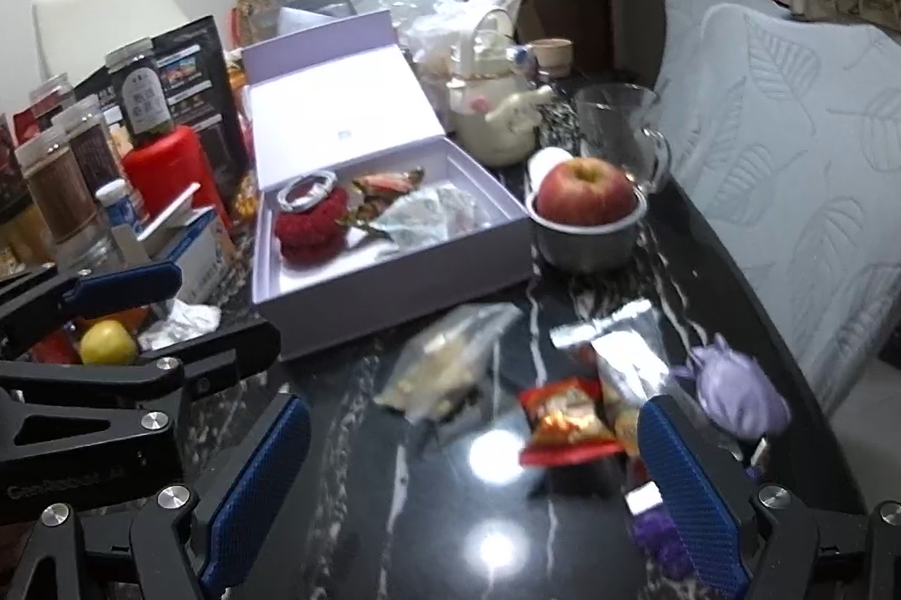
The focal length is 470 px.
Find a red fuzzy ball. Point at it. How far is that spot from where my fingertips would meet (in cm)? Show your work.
Where the fingertips would meet: pixel (478, 396), depth: about 12.9 cm
Red fuzzy ball: pixel (308, 237), depth: about 41.8 cm
Ahead = object depth - fingertip depth = 41.8 - 12.9 = 28.9 cm
Right of the fingertips: about -15.5 cm
Down from the fingertips: about -6.5 cm
Total distance = sqrt(ahead^2 + right^2 + down^2) = sqrt(28.9^2 + (-15.5)^2 + (-6.5)^2) = 33.4 cm
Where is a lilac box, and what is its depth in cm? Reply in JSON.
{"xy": [338, 100], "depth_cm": 55.3}
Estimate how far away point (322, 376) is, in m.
0.32
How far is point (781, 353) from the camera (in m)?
0.28
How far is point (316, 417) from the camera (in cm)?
29.3
